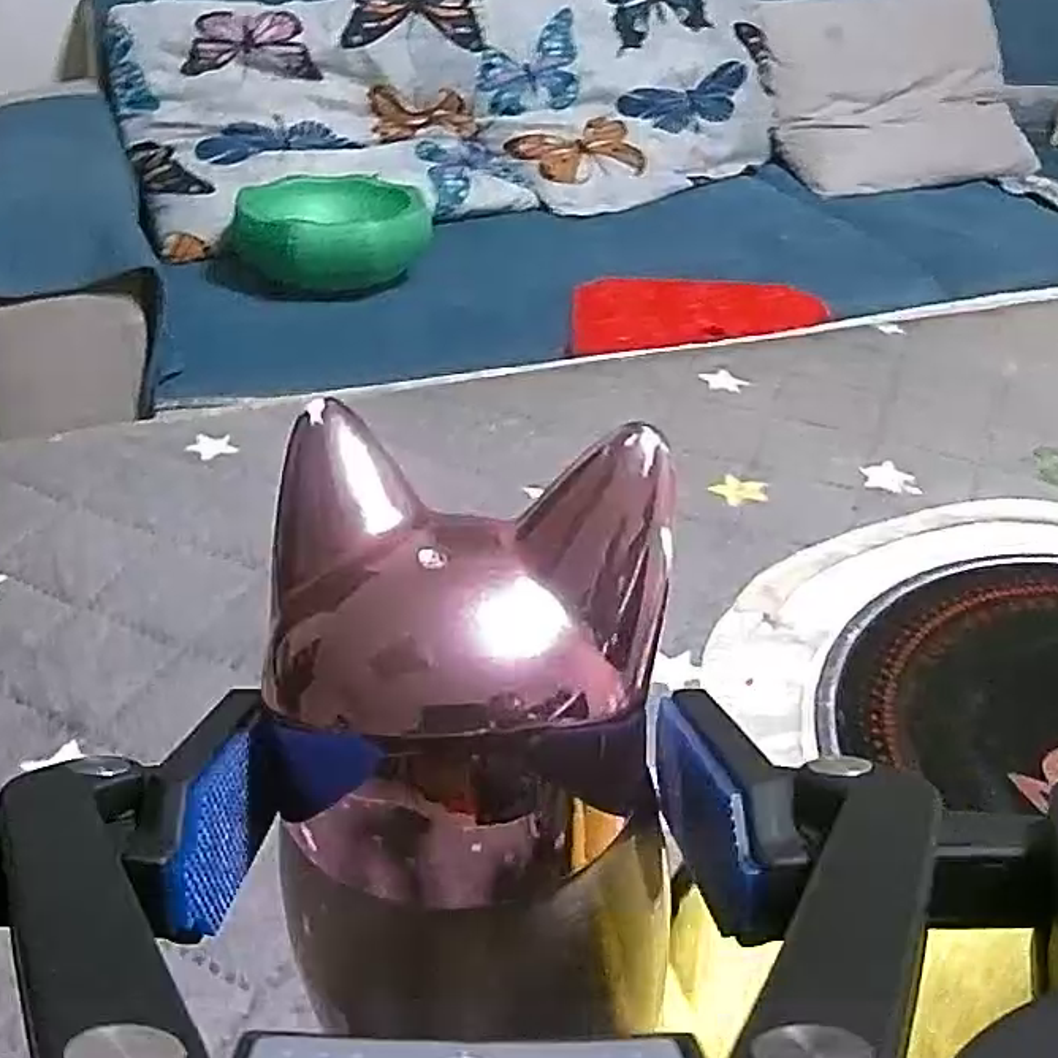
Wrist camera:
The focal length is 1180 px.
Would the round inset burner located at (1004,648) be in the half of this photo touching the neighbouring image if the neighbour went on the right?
yes
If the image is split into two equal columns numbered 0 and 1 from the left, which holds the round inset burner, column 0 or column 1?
column 1
